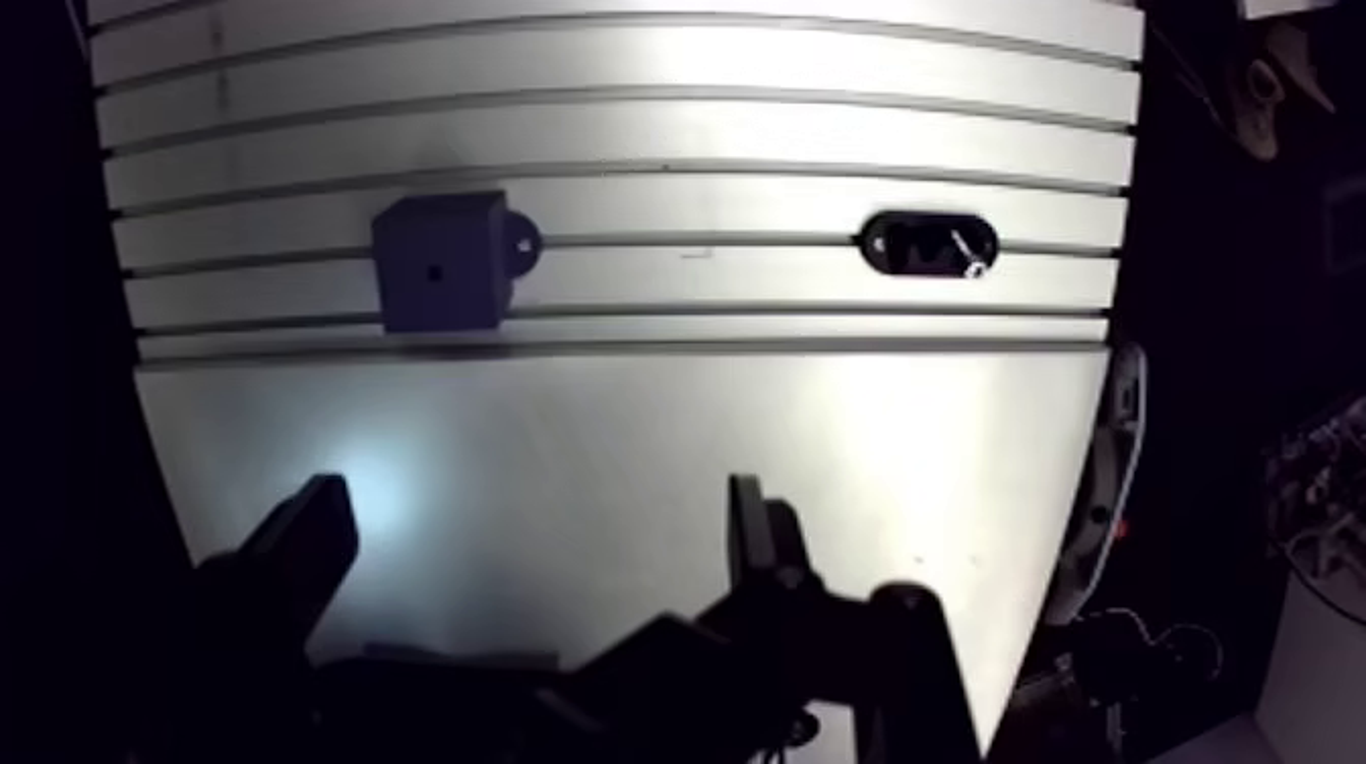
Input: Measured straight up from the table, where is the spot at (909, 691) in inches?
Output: approx. 17.5 in
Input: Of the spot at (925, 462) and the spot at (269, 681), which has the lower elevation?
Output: the spot at (925, 462)
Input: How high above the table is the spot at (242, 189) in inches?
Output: approx. 0.0 in
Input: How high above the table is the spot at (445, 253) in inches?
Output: approx. 2.6 in
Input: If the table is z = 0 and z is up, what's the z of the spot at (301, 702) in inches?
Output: approx. 17.7 in
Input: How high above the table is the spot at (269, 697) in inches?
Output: approx. 17.6 in
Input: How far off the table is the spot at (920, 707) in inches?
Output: approx. 17.6 in
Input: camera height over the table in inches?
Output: approx. 20.4 in
